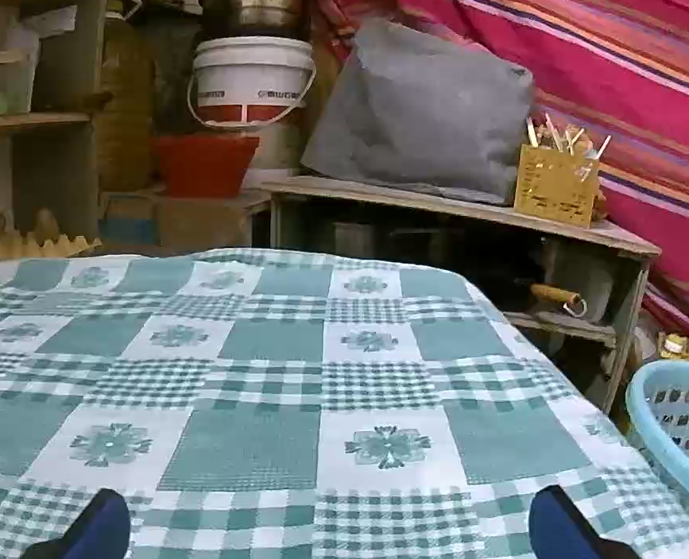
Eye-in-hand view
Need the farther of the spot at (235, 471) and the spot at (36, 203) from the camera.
the spot at (36, 203)
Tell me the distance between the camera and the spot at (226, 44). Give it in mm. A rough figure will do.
1022 mm
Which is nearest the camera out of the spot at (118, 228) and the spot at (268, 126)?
the spot at (118, 228)
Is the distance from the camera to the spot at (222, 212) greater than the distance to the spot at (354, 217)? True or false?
false
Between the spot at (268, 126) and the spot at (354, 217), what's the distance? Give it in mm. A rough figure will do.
303 mm
